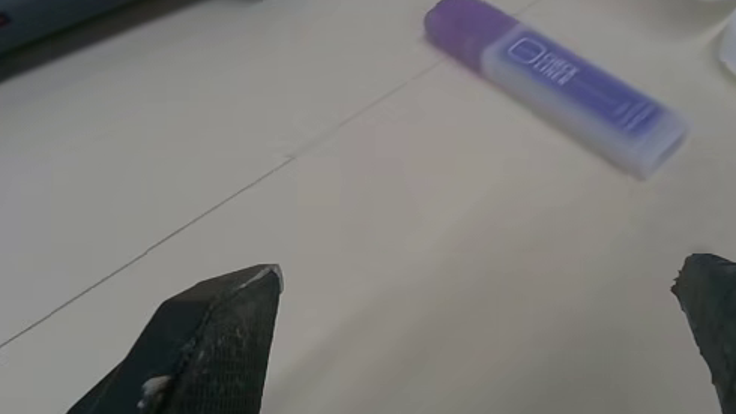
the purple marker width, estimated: 2.6 centimeters
